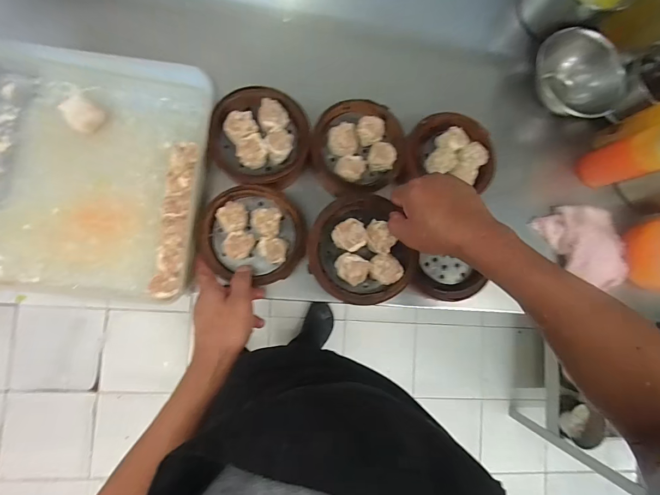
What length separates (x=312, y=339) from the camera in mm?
1295

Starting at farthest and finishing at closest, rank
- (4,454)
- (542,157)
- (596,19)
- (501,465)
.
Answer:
1. (501,465)
2. (4,454)
3. (542,157)
4. (596,19)

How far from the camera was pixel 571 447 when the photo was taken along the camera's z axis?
1.19 meters

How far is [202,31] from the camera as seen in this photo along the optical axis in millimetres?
628

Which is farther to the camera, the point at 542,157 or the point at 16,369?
the point at 16,369

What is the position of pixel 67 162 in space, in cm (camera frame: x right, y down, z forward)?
(-36.1, -11.7, 47.2)

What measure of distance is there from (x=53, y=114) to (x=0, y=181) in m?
0.11

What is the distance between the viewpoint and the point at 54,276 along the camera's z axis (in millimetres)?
454

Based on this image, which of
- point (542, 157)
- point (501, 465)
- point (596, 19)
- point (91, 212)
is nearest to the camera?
point (91, 212)

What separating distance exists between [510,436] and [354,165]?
1470 millimetres

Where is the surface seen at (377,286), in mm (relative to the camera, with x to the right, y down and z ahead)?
(63, 51, 452)

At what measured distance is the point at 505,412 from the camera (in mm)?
1440

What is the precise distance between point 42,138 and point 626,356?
713mm

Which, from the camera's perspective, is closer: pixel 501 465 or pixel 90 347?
pixel 90 347

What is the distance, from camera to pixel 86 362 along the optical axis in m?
1.24

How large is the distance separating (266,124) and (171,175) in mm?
151

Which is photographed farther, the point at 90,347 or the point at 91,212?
the point at 90,347

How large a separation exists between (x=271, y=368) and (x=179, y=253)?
0.35 m

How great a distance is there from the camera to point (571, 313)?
0.31 metres

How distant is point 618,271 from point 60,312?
1.66 meters

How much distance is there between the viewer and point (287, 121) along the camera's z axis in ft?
1.68

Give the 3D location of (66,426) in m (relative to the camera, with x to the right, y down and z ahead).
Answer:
(-0.942, 0.639, 1.227)

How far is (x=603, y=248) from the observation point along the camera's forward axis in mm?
588
